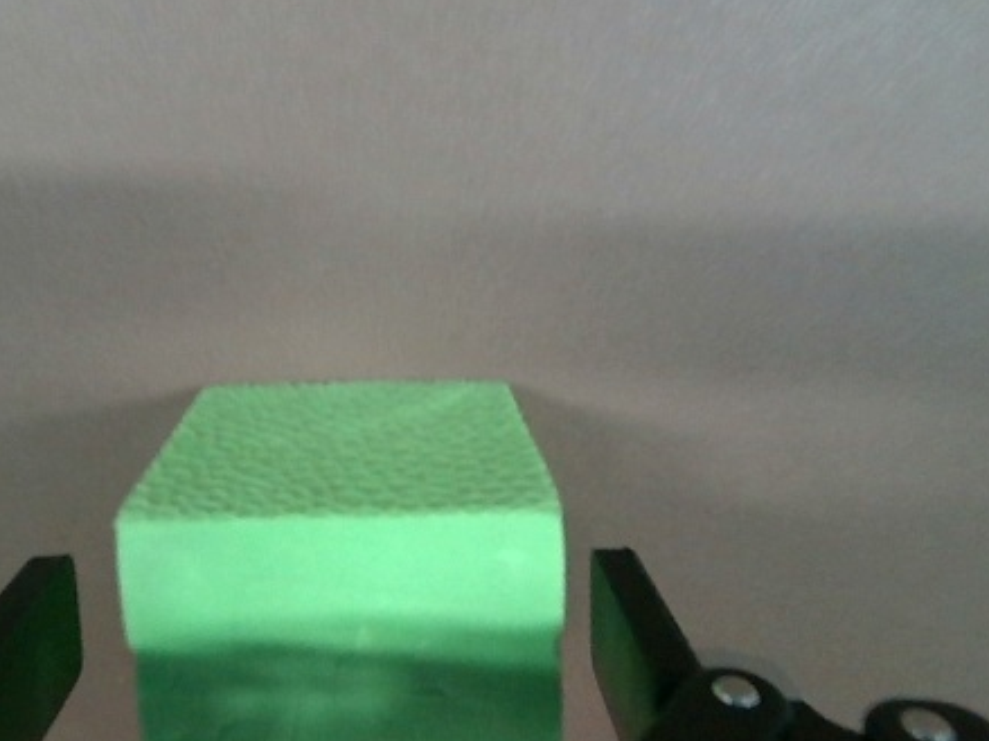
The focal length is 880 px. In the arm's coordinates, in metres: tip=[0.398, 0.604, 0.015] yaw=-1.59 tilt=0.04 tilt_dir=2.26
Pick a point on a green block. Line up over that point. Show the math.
Green block: pixel (341, 568)
Spot straight below the gripper: (338, 564)
Gap right in the picture ≈ 0.005 m
Gap up in the picture ≈ 0.025 m
Picture right, in the arm's axes = (cos(yaw), sin(yaw)) = (cos(-1.59), sin(-1.59)) = (-0.019, -1.000)
Picture up, in the arm's axes = (-sin(yaw), cos(yaw)) = (1.000, -0.019)
Move = gap right × picture right + gap up × picture up = 0.005 × (-0.019, -1.000) + 0.025 × (1.000, -0.019) = (0.025, -0.005) m
Target = tip + move = (0.398, 0.604) + (0.025, -0.005) = (0.423, 0.599) m
Length of the move = √(0.025² + (-0.005)²) = 0.025 m
Already lined up (within 0.02 m)? 0.025 ≥ 0.02, so no
